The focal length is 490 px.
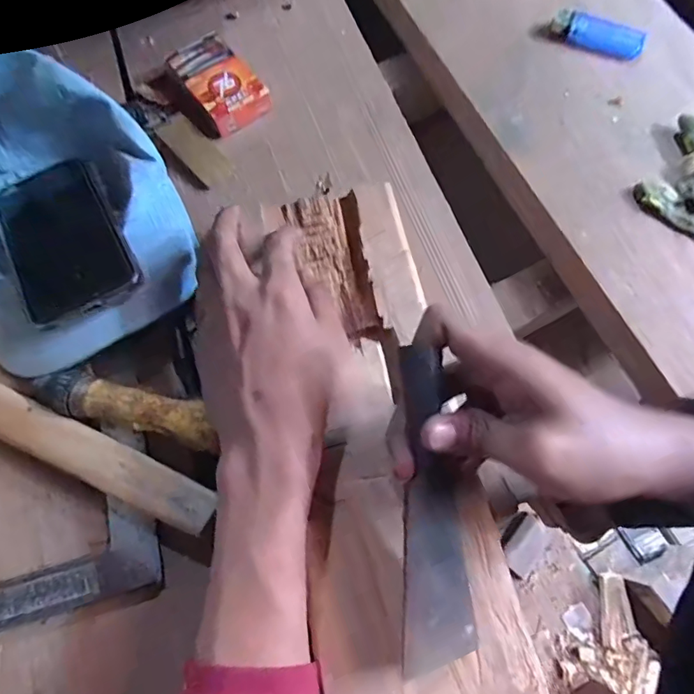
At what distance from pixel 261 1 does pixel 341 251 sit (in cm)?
28.5

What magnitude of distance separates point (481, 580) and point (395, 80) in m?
0.453

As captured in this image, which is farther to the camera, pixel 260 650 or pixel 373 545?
pixel 373 545

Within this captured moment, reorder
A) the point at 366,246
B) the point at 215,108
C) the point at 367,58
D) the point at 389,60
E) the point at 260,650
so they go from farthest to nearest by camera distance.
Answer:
the point at 389,60
the point at 367,58
the point at 215,108
the point at 366,246
the point at 260,650

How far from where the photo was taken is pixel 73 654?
11.17 inches

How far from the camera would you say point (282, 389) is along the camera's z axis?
26.4 cm

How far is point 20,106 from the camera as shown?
370 mm

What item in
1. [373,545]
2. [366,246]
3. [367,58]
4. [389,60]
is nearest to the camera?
[373,545]

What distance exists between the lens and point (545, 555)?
37.23 inches

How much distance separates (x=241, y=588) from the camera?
241 mm

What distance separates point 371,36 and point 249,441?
0.439m

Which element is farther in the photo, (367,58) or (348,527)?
(367,58)

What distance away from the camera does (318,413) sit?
273mm

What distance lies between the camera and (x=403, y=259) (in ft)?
1.125

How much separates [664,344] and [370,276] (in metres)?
0.214

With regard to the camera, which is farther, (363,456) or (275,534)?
(363,456)

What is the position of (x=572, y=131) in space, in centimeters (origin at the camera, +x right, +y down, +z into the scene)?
(19.1, -18.2, 41.2)

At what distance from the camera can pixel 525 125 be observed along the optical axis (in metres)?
0.410

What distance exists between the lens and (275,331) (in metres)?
0.273

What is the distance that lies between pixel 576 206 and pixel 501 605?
0.296m

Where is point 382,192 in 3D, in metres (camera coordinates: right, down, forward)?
(0.026, -0.115, 0.360)

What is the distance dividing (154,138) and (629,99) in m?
0.403

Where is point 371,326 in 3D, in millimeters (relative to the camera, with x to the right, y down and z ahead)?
(17, -14, 331)
